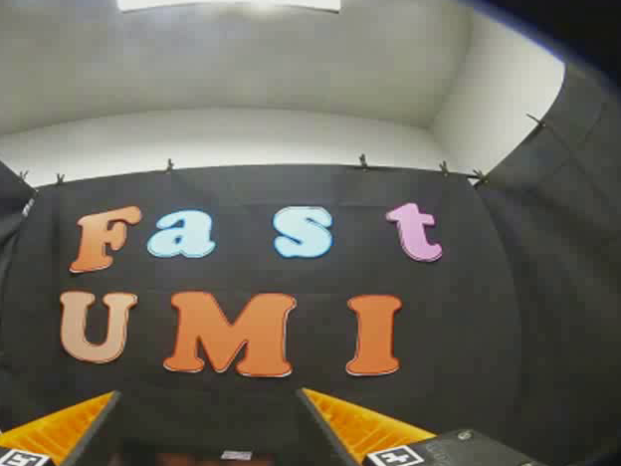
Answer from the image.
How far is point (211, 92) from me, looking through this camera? 2.43 metres.
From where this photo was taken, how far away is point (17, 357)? 0.65 metres.
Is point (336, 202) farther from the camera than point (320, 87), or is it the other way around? Point (320, 87).
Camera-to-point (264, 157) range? 2.37 metres.
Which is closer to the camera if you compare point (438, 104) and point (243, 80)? Point (243, 80).
